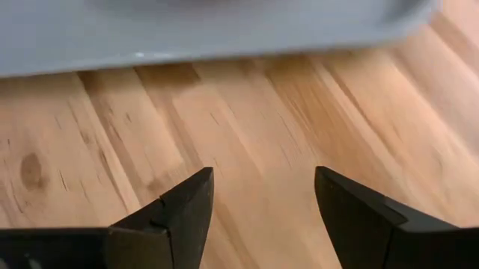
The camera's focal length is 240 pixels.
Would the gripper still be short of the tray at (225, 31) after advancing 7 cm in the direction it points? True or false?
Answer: true
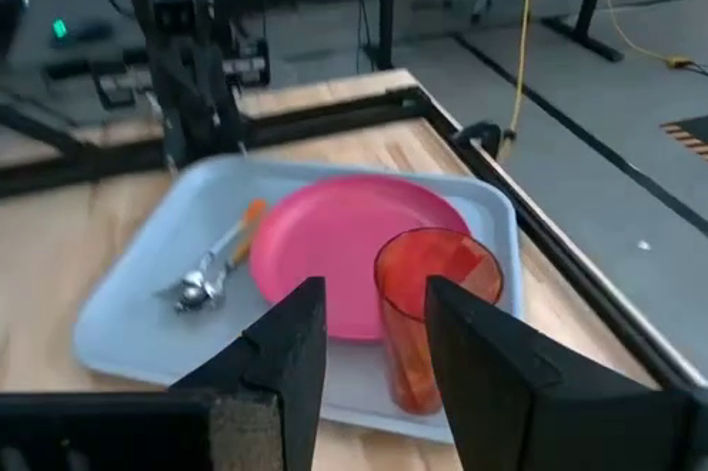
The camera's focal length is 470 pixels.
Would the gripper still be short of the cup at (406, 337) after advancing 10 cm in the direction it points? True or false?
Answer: true
